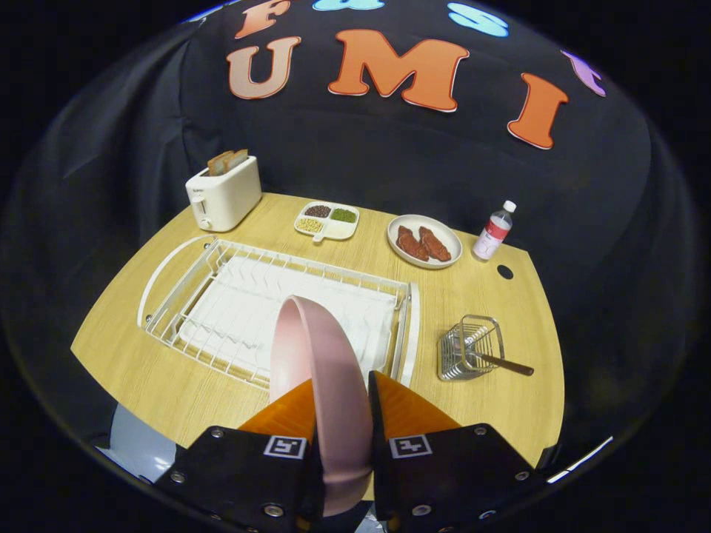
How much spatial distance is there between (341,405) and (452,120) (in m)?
0.693

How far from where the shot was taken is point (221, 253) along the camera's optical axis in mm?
429

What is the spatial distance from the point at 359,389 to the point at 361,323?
0.296 metres

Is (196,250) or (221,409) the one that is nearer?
(221,409)

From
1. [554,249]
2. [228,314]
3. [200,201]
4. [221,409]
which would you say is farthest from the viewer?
[554,249]

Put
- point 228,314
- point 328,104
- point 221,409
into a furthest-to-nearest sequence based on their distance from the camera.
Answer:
1. point 328,104
2. point 228,314
3. point 221,409

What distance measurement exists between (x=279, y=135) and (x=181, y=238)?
1.510ft

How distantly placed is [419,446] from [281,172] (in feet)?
2.792

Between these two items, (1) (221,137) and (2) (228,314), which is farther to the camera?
(1) (221,137)

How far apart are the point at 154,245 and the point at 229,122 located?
1.759 feet

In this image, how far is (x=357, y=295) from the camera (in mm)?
430

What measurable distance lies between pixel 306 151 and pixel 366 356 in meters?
0.667

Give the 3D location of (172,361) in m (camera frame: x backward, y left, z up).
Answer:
(-0.285, 0.303, -0.177)

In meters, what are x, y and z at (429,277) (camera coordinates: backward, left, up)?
(-0.504, -0.160, -0.025)

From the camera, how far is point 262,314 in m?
0.380

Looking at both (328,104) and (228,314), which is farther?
(328,104)

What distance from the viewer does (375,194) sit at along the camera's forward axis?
71.4cm

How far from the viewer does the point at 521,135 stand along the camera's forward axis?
0.439 m

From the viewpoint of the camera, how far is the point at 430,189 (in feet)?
2.145

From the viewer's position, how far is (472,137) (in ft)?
1.644

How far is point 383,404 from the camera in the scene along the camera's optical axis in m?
0.099

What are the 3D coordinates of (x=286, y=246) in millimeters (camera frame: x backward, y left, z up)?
(-524, 152, 51)

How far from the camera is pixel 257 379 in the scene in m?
0.297
